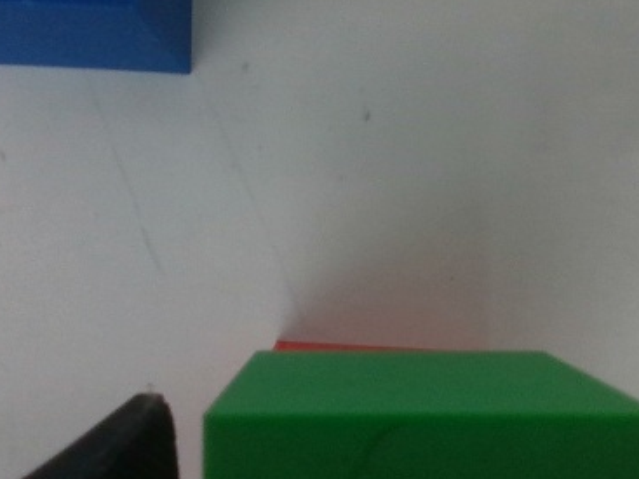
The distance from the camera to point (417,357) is 15 centimetres.
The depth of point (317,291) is 17 centimetres.
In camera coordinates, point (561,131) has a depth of 18 centimetres.
